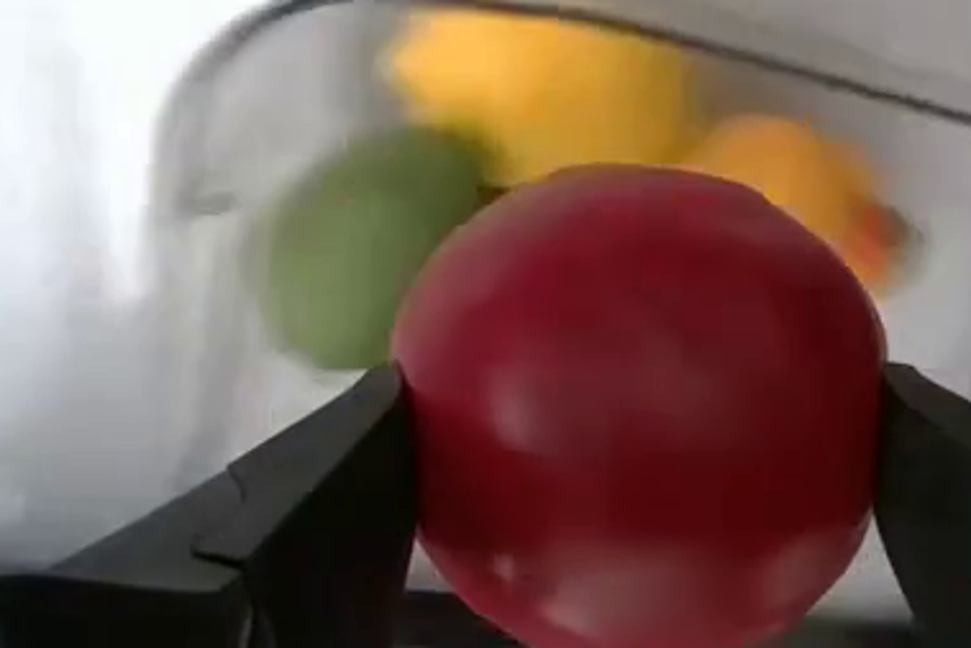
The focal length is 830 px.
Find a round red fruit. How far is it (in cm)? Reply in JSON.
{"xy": [634, 411], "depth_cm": 8.6}
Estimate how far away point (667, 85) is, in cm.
21.4
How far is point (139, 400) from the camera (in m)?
0.282
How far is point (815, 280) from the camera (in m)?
0.096
